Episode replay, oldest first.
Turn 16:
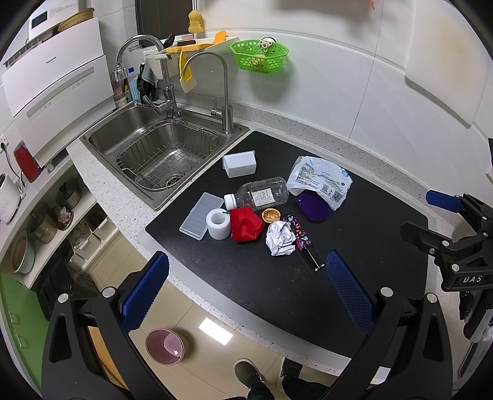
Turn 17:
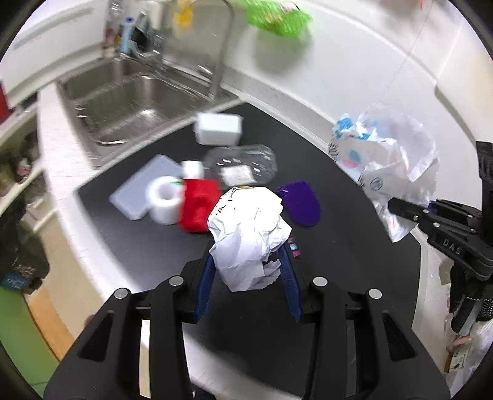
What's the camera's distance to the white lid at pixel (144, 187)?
Its depth is about 0.235 m.
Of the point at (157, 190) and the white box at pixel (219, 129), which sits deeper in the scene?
Looks like the white box at pixel (219, 129).
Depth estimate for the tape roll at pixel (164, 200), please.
Around 0.196 m.
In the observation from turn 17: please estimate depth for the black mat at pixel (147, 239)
Somewhere near 0.205 m.
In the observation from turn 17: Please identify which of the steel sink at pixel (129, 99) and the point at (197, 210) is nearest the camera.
Pretty sure it's the point at (197, 210).
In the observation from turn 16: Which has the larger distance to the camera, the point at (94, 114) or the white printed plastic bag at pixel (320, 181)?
The point at (94, 114) is further away.
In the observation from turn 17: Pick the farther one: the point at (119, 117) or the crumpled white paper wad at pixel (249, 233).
The point at (119, 117).
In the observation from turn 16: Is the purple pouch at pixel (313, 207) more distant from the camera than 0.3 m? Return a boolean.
true
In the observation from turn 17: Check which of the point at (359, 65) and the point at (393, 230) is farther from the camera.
I think the point at (359, 65).
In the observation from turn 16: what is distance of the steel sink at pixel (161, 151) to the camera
That's 0.692 m.
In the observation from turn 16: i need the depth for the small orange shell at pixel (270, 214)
I'd say 0.384 m.
